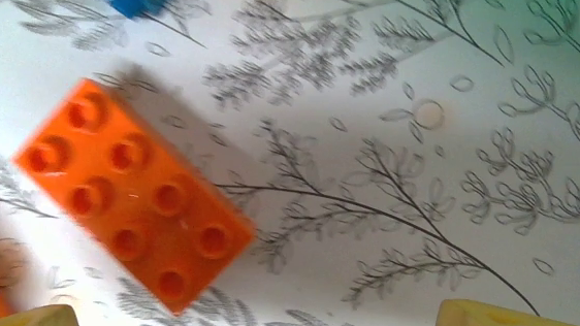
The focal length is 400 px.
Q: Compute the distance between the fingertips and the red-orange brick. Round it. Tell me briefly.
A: The red-orange brick is 2 in away.
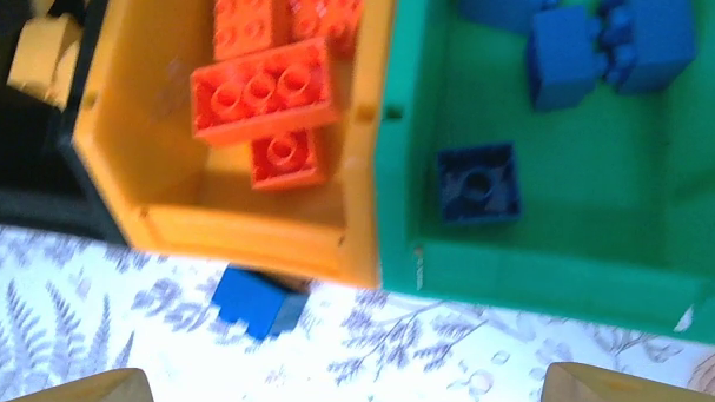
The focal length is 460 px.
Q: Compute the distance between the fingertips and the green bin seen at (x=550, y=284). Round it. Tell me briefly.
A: The green bin seen at (x=550, y=284) is 4 in away.
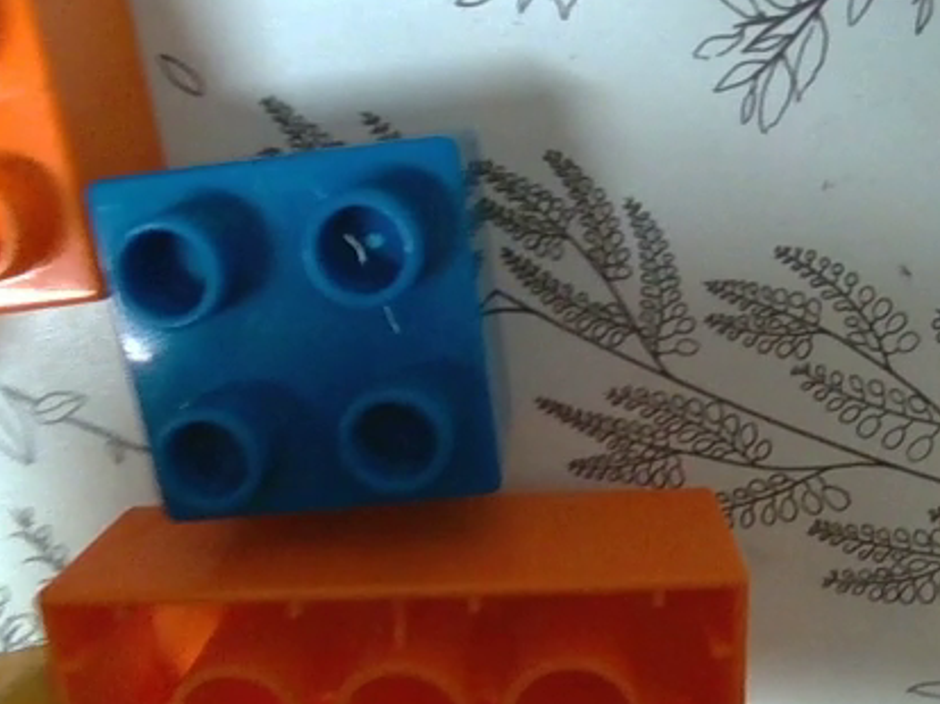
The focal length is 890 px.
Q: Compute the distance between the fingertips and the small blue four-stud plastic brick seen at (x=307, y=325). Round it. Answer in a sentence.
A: The small blue four-stud plastic brick seen at (x=307, y=325) is 2 in away.
